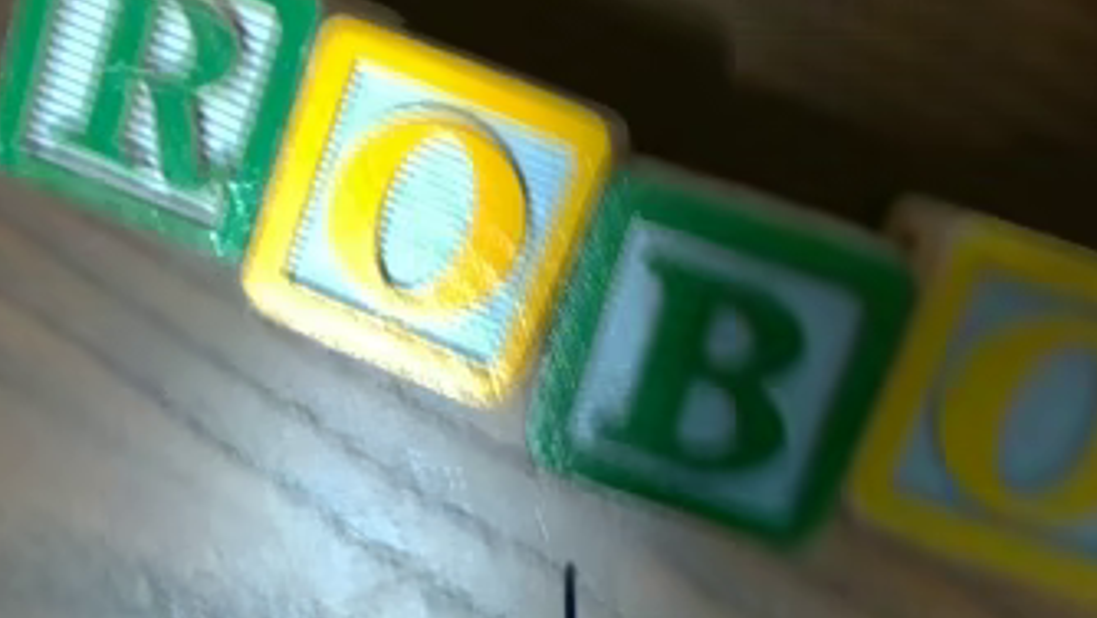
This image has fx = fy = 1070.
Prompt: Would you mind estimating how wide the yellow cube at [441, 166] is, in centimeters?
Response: around 2.9 cm

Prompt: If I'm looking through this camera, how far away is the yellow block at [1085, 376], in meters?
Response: around 0.094 m

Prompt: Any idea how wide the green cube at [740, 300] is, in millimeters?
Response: around 30 mm

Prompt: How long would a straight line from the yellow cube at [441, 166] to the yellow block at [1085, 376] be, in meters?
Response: around 0.061 m

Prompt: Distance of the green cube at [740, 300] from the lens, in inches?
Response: around 3.9 in

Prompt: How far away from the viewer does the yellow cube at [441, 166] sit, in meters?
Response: around 0.101 m

